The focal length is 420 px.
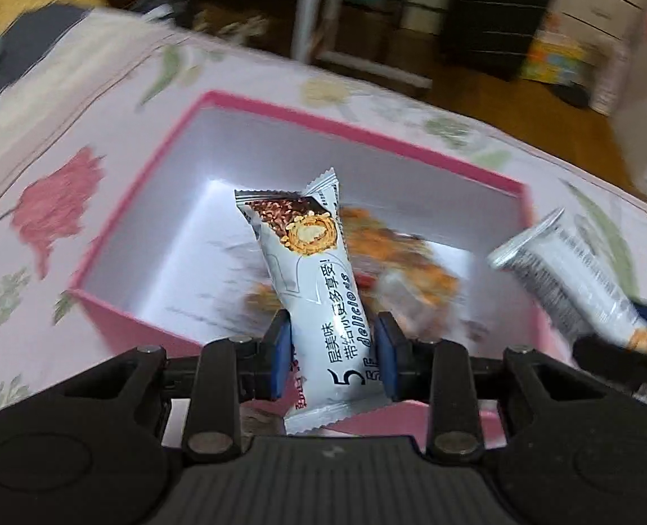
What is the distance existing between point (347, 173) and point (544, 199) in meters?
0.278

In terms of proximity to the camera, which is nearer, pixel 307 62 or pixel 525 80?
pixel 307 62

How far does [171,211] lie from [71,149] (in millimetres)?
215

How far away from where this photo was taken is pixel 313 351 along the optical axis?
13.8 centimetres

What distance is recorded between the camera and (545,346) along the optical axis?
0.242m

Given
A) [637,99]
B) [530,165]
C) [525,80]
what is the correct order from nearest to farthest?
[530,165]
[637,99]
[525,80]

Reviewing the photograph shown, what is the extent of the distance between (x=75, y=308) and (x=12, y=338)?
7.1 cm

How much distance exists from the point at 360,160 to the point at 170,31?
466 mm

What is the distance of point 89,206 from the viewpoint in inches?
15.14

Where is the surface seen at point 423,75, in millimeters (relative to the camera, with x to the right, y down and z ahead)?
(353, -656, 1346)

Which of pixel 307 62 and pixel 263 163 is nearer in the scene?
pixel 263 163

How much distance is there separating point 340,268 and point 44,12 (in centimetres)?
79.9

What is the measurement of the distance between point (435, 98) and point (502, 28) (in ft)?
1.362

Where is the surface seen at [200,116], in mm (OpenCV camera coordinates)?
(-102, -120, 323)

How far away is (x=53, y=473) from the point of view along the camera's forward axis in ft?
0.160

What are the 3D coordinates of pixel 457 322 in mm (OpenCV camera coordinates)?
(116, 53, 351)

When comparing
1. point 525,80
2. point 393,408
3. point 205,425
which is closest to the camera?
point 205,425

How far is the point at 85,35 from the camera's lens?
0.535 meters

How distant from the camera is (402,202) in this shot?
0.371 m

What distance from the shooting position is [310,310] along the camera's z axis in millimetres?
143

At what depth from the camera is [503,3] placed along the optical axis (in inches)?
46.32

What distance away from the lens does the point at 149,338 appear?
219 mm

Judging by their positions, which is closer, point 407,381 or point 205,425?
point 205,425
